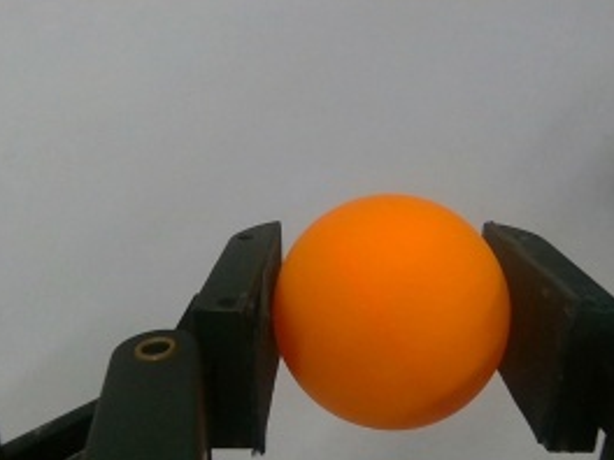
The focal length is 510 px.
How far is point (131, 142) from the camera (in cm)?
24.3
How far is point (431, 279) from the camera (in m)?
0.080
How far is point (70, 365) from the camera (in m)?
0.179
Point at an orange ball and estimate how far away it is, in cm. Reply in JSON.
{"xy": [389, 307], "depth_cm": 7.8}
